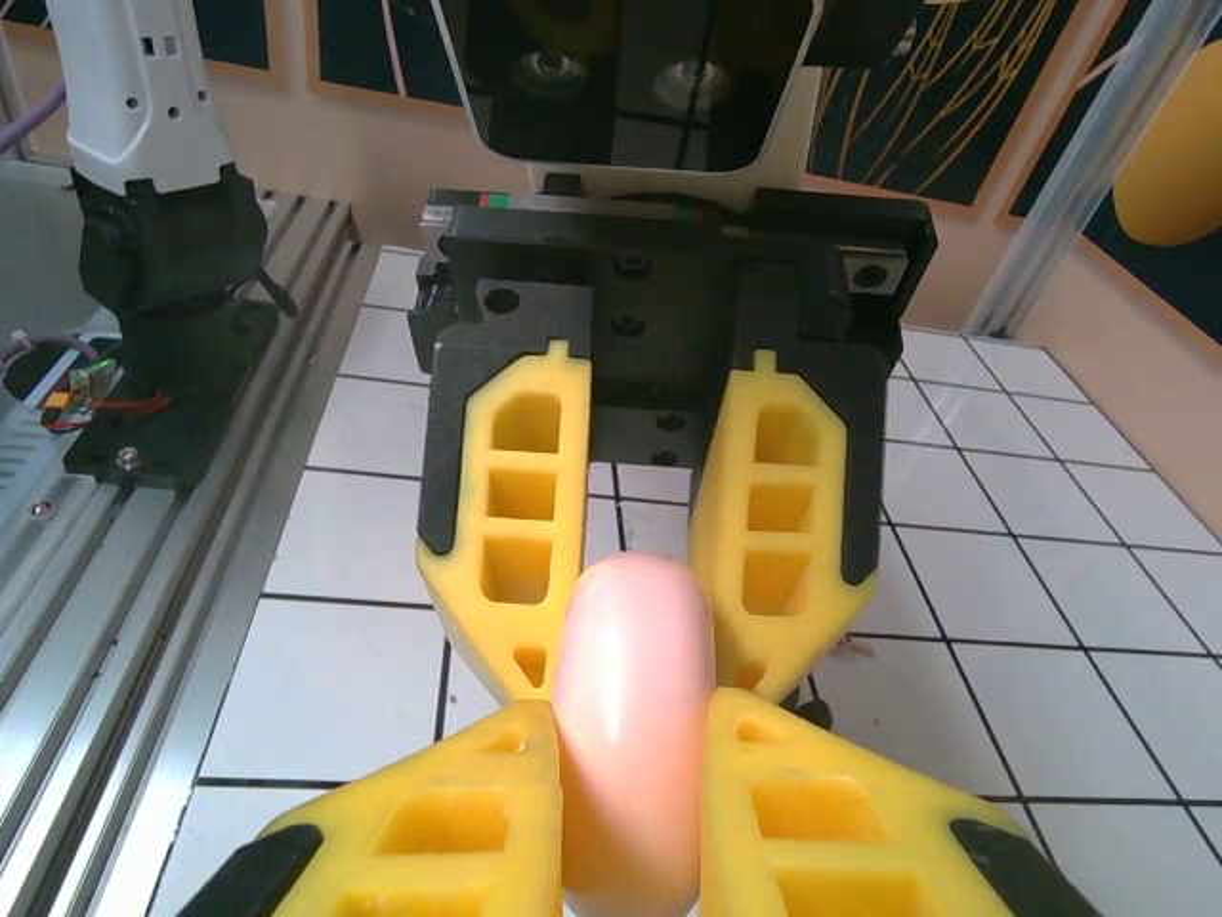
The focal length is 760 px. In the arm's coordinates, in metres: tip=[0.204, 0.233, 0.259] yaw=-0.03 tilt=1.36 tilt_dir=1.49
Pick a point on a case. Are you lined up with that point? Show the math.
Case: at (634, 709)
Spot straight below the gripper: (627, 744)
Offset right in the picture ≈ -0.003 m
Offset up in the picture ≈ -0.003 m
Picture right, in the arm's axes = (cos(yaw), sin(yaw)) = (cos(-0.03), sin(-0.03)) = (1.000, -0.030)
Picture up, in the arm's axes = (-sin(yaw), cos(yaw)) = (0.030, 1.000)
Move = offset right × picture right + offset up × picture up = -0.003 × (1.000, -0.030) + (-0.003) × (0.030, 1.000) = (-0.003, -0.003) m
Goal = tip + move = (0.204, 0.233) + (-0.003, -0.003) = (0.201, 0.230) m
Length of the move = √((-0.003)² + (-0.003)²) = 0.004 m
Lined up (within 0.02 m)? 0.004 < 0.02, so yes
